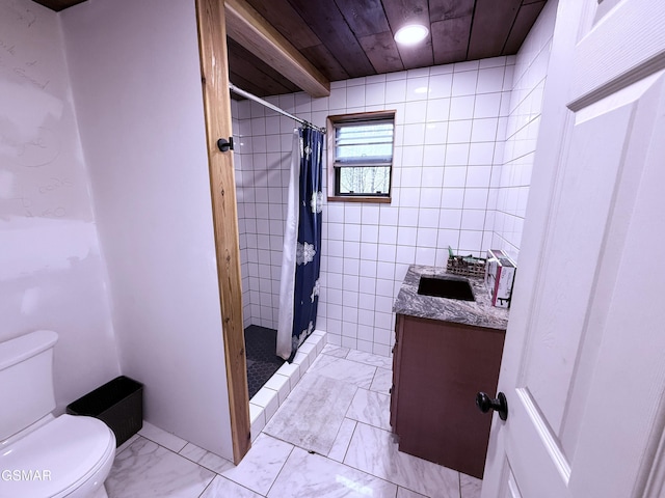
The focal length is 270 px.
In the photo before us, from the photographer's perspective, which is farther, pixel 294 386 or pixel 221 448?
pixel 294 386

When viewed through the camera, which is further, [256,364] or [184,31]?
[256,364]

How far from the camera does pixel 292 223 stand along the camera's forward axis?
197 cm

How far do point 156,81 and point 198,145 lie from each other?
33 cm

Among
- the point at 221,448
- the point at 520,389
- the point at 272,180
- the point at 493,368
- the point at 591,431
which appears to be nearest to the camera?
the point at 591,431

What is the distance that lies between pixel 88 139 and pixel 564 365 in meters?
2.01

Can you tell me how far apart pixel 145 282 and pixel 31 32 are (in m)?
1.20

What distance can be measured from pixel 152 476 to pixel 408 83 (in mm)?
2775

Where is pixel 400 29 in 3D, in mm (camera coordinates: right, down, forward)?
(352, -1138, 1374)

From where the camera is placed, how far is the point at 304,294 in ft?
7.13

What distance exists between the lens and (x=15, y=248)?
1.17m

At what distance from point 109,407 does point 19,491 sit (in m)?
0.57

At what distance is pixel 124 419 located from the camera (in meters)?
1.49

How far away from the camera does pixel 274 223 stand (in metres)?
2.40

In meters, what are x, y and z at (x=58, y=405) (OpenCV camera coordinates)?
(-1.44, 0.82, 1.39)

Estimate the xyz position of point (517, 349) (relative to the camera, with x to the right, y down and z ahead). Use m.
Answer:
(0.48, 0.26, 0.68)

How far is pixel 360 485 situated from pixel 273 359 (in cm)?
108

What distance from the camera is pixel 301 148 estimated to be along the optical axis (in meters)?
1.89

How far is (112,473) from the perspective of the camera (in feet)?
4.48

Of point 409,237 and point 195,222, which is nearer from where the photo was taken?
point 195,222

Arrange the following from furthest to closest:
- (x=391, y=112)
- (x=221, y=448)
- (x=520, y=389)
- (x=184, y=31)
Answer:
(x=391, y=112), (x=221, y=448), (x=184, y=31), (x=520, y=389)

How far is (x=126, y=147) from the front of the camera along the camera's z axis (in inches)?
48.9

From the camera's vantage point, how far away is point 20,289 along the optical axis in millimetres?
1203
